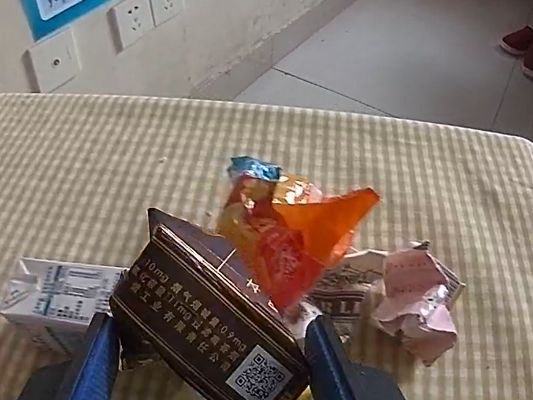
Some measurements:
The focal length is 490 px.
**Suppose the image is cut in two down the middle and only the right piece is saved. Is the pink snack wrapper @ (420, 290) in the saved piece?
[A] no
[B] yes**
[B] yes

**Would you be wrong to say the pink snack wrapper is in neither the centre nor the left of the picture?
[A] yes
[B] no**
[B] no

